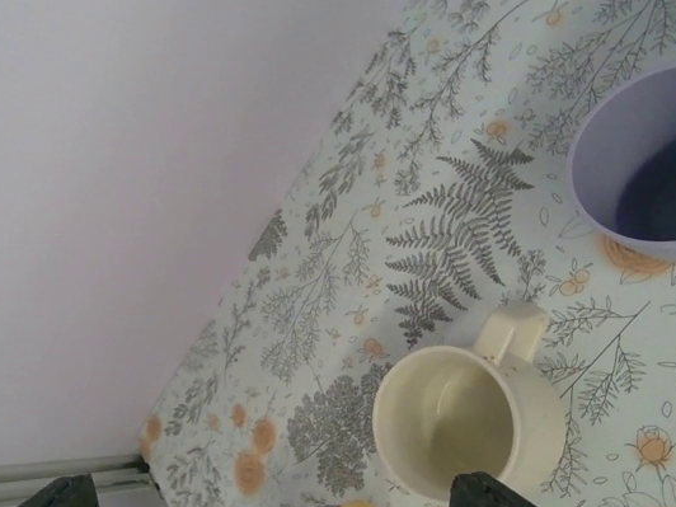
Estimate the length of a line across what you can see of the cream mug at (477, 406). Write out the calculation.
Physical size: about 10.7 cm
Edges: (372, 425), (556, 392)
Apparent size = sqrt((556 - 372)^2 + (425 - 392)^2) = 187 px
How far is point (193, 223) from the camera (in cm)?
49.3
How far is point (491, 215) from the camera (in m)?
0.382
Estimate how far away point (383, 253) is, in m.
0.440
